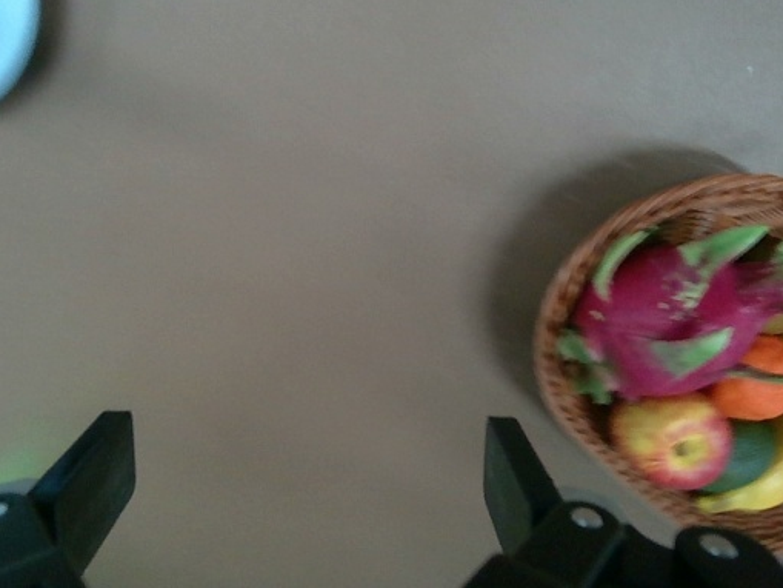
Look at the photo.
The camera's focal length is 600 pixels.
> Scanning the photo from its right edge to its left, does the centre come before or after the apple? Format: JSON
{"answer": "after"}
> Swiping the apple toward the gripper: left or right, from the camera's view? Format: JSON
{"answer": "left"}
